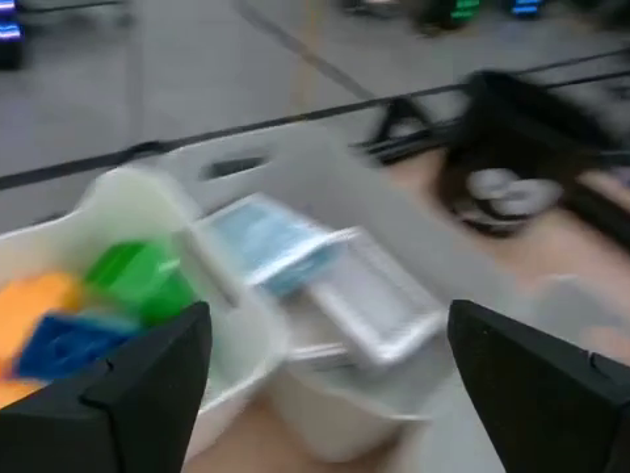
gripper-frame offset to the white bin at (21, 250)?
Left: 14.9cm / down: 2.4cm / forward: 10.7cm.
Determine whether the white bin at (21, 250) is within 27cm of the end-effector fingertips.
Yep.
